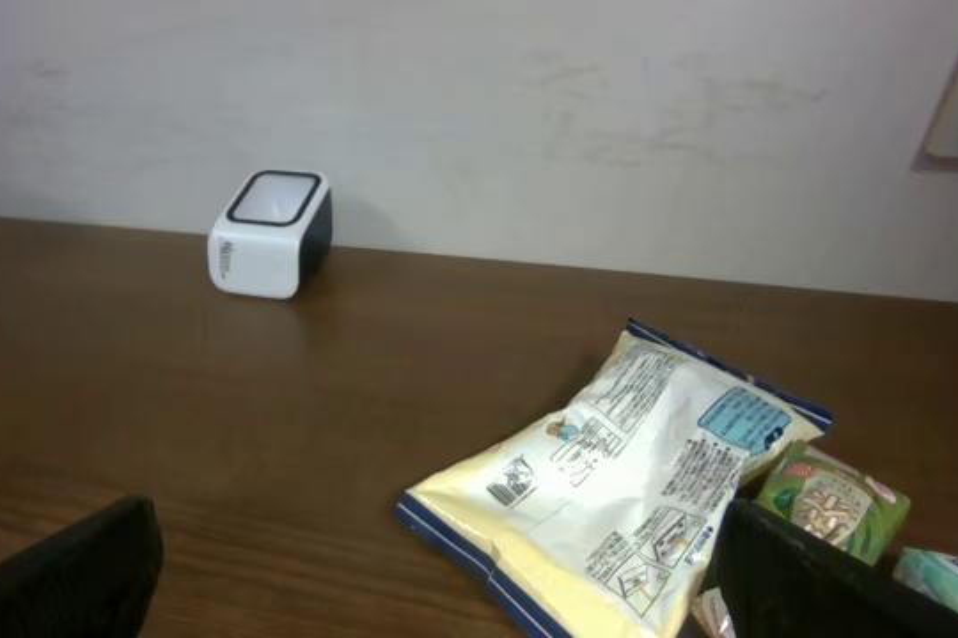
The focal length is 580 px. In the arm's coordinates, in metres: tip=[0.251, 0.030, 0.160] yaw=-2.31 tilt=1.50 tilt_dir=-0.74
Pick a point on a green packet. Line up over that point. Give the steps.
Green packet: at (834, 500)
Going straight down, the gripper lands: below the image
Error right in the image ~ 0.179 m
Error up in the image ~ 0.118 m
Image right, in the arm's axes = (cos(yaw), sin(yaw)) = (cos(-2.31), sin(-2.31)) = (-0.674, -0.739)
Image up, in the arm's axes = (-sin(yaw), cos(yaw)) = (0.739, -0.674)
Move = error right * image right + error up * image up = 0.179 * (-0.674, -0.739) + 0.118 * (0.739, -0.674) = (-0.033, -0.212) m
Goal = tip + move = (0.251, 0.030) + (-0.033, -0.212) = (0.218, -0.182) m
Length of the move = sqrt((-0.033)**2 + (-0.212)**2) = 0.215 m
Lined up to begin with (within 0.02 m)? 0.215 >= 0.02, so no
